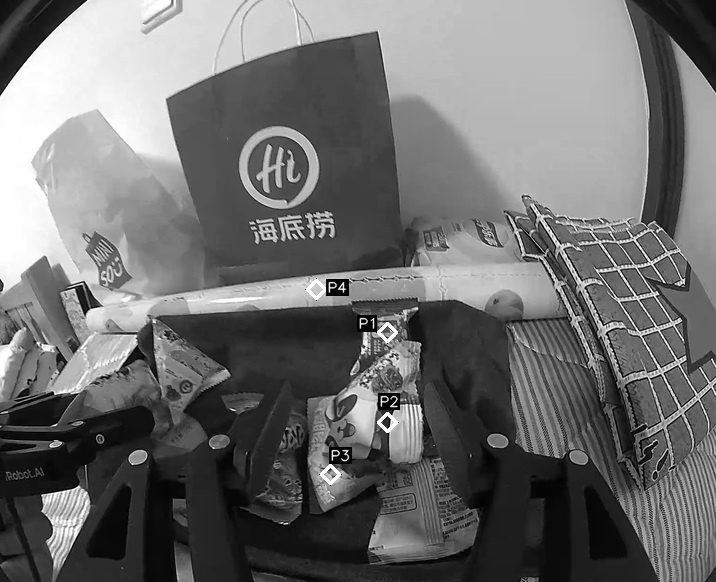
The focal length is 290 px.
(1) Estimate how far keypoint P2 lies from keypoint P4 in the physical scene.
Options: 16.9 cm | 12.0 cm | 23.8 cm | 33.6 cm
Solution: 16.9 cm
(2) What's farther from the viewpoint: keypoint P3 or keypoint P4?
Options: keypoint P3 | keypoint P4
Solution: keypoint P4
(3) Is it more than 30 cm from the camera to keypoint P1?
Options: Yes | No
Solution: No
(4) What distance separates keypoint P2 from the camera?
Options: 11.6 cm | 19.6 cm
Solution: 11.6 cm
